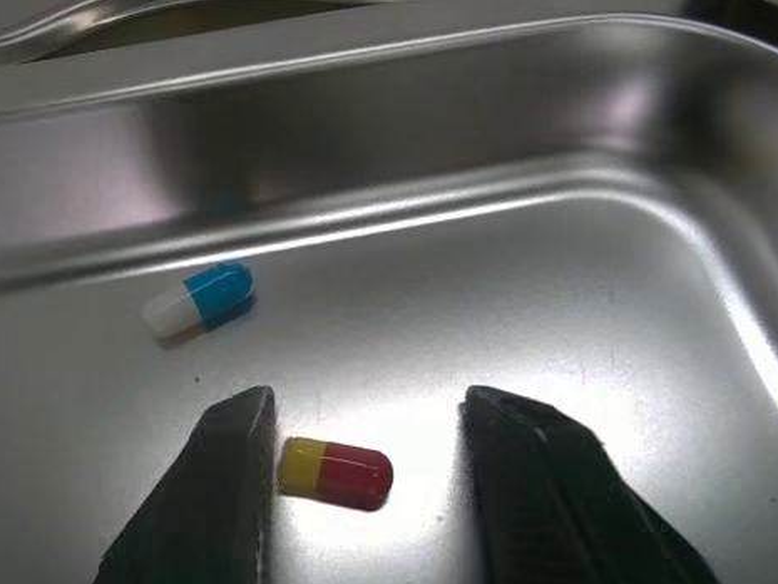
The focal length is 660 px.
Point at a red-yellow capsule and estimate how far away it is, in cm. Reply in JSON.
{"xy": [337, 472], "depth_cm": 9.8}
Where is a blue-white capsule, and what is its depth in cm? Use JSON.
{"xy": [198, 297], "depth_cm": 10.8}
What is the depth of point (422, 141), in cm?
12.0
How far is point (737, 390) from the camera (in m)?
0.104
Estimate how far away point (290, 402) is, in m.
0.107
